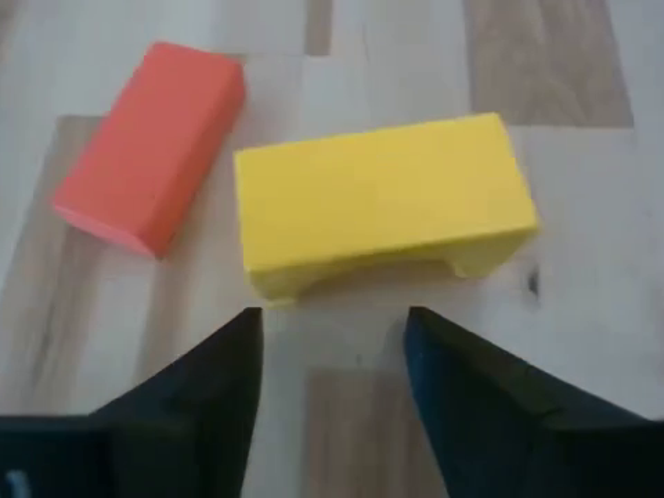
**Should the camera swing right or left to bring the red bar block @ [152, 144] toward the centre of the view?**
Left.

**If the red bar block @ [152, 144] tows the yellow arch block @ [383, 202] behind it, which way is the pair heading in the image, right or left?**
Left.

